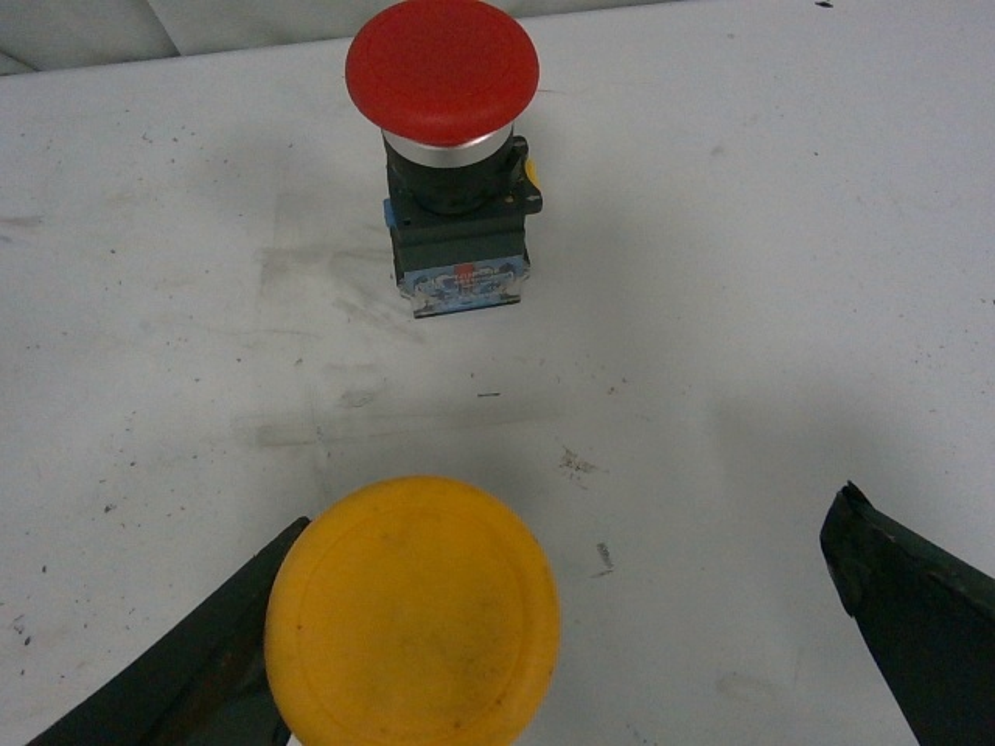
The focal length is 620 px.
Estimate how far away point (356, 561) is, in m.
0.076
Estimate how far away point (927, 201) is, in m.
0.204
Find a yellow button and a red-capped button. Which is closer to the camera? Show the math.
Yellow button: at (412, 611), depth ≈ 7.4 cm
Red-capped button: at (443, 70), depth ≈ 12.1 cm
Comparison: 7.4 < 12.1
Closer to the camera: yellow button
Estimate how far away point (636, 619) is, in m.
0.152
